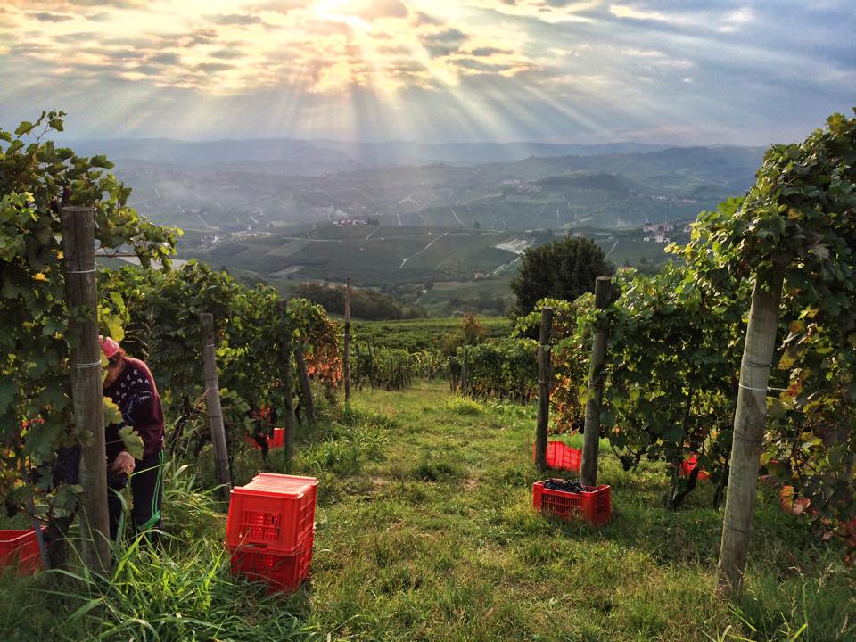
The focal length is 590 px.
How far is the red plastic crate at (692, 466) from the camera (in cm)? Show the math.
Edge pixels: (679, 472), (709, 472)
Physical size ≈ 30.4 cm
Size in the image = 709 - 679 = 30 px
Depth = focal length * physical size / size in the image = 590 * 30.4 / 30 = 597.9 cm
